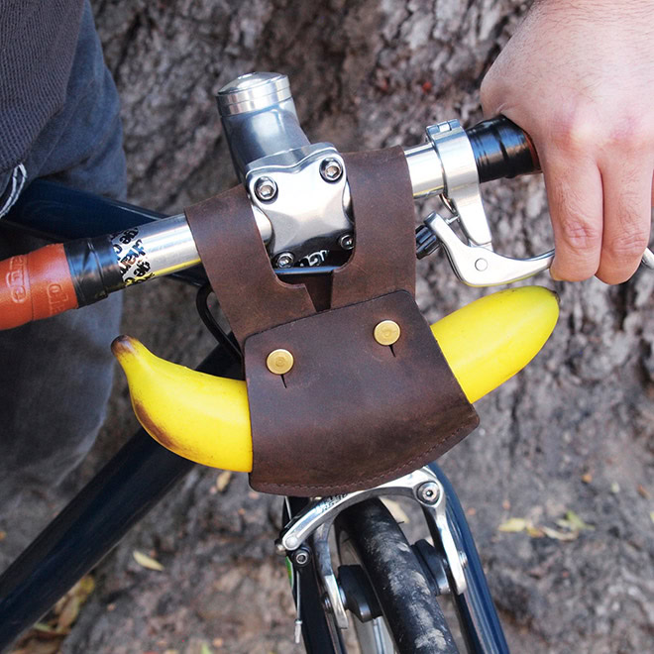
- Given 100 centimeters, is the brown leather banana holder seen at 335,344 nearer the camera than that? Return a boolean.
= True
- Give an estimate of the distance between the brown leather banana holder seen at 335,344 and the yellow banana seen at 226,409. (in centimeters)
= 6
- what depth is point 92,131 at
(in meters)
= 0.74
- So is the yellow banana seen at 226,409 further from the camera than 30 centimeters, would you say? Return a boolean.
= True
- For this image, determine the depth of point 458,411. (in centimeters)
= 54
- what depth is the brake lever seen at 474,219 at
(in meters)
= 0.54
